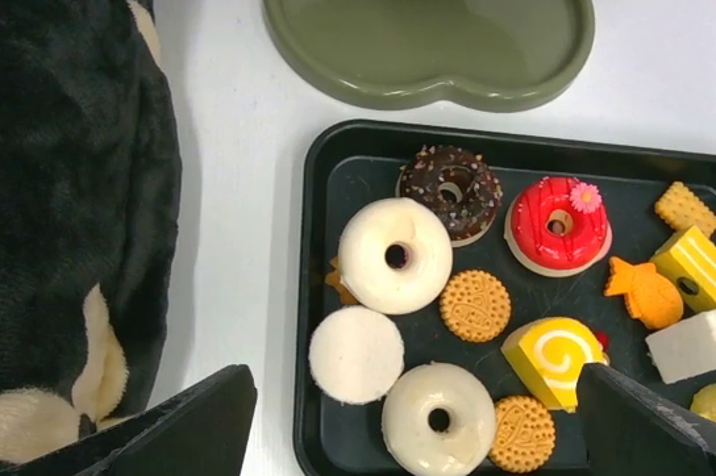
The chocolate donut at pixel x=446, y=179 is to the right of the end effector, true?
yes
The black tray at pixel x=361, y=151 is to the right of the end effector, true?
no
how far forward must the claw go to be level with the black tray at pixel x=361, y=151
24.9 cm
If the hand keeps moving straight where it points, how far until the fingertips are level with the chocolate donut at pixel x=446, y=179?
22.6 cm
